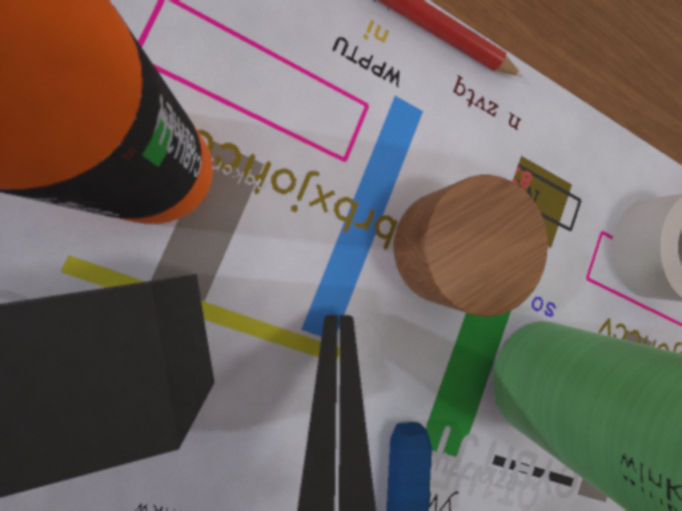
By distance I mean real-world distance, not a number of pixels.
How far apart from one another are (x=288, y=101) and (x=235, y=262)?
0.068 metres

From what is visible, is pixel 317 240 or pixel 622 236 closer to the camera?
pixel 317 240

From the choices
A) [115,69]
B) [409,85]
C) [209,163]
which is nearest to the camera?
[115,69]

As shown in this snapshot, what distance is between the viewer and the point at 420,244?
3.78 inches

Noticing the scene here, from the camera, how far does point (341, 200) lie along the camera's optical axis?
115 millimetres

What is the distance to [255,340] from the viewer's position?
0.353 feet

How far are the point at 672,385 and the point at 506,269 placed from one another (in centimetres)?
5.0

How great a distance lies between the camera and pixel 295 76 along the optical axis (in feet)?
0.364

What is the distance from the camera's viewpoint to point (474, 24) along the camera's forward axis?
0.974 metres

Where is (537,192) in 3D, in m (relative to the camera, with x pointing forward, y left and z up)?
(0.135, -0.096, 0.031)

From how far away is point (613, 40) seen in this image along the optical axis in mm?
1105

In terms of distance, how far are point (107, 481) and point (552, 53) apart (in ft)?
5.061

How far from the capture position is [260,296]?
108 mm

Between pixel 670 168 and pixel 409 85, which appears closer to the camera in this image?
pixel 409 85

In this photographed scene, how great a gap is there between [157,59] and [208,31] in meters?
0.022

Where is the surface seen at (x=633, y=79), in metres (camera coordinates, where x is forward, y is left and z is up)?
(1.127, -1.195, 0.721)

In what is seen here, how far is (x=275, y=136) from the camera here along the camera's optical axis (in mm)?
109
